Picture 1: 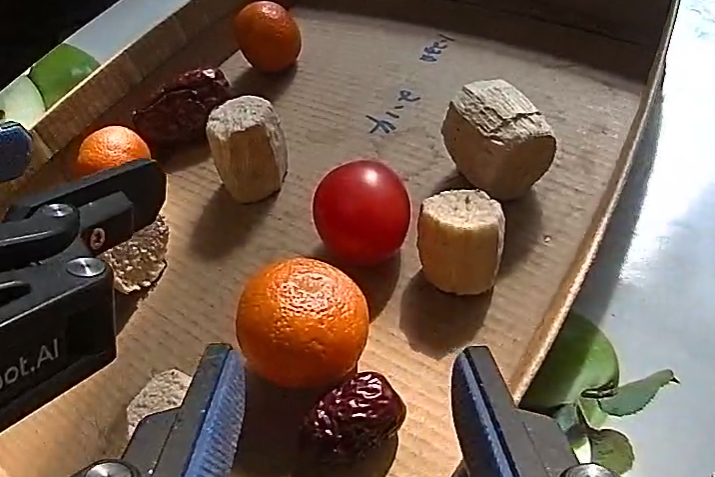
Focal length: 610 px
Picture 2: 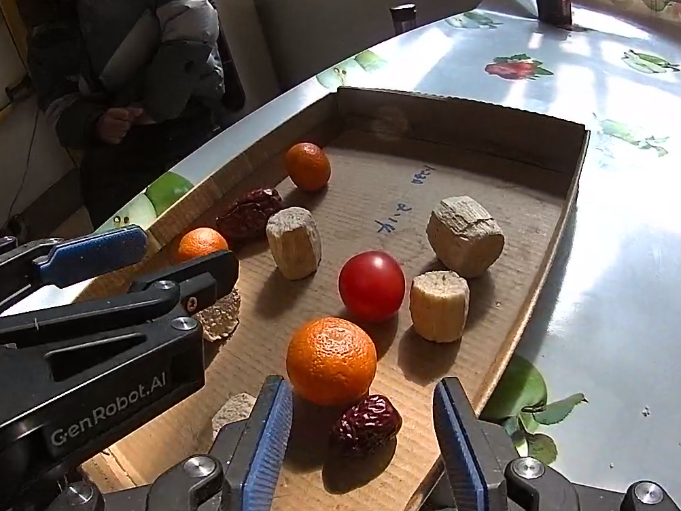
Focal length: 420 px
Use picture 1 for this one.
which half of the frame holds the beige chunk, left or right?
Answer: Right.
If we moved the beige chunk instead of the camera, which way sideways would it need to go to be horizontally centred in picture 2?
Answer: Left.
